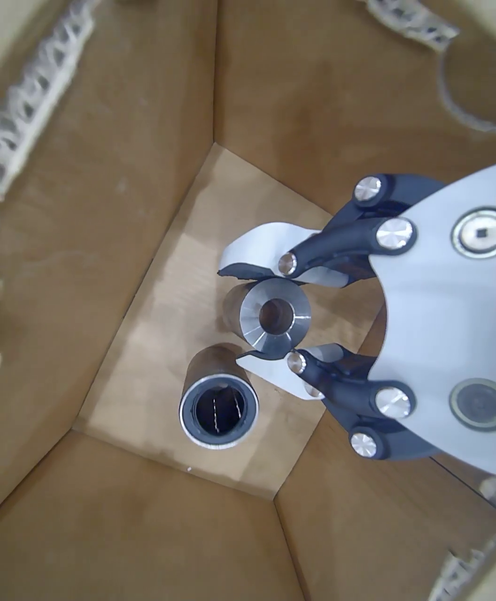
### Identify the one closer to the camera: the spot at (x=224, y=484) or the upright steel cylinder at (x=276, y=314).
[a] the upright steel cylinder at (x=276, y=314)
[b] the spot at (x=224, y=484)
a

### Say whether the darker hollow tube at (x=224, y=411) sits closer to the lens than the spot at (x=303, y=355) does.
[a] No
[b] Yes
a

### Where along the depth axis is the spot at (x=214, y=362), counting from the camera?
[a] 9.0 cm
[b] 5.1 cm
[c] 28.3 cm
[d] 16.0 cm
d

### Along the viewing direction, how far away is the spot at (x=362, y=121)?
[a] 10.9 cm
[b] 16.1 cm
a

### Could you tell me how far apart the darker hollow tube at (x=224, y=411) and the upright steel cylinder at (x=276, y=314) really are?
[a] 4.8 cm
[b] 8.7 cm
b

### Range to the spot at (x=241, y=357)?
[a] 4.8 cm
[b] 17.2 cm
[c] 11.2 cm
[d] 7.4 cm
c

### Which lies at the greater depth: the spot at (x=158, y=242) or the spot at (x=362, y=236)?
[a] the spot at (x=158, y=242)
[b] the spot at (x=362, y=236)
a

